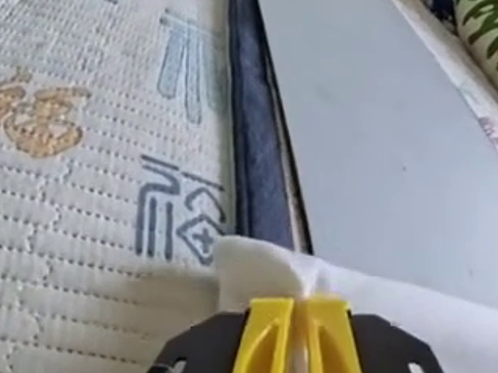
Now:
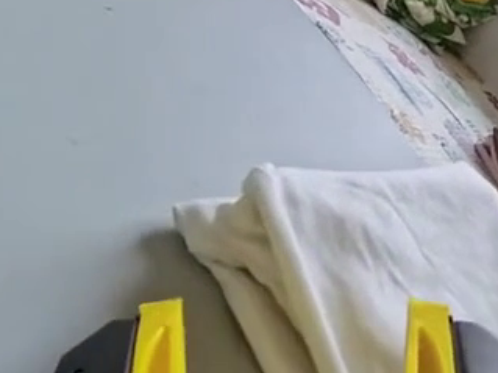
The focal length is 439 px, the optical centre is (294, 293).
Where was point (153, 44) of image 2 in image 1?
[440, 216]
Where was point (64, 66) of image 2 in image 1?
[394, 232]
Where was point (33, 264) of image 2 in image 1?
out of view
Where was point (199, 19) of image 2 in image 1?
[459, 189]
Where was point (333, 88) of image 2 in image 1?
out of view
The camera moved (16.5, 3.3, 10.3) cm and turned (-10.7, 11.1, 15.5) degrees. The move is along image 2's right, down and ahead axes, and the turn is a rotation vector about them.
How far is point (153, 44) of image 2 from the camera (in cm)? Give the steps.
Same point in image 1: (440, 216)
Lens distortion: too large to triangulate
Estimated depth ~ 36.5 cm
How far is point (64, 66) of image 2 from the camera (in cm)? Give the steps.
Same point in image 1: (394, 232)
Lens distortion: too large to triangulate
Estimated depth ~ 28.6 cm
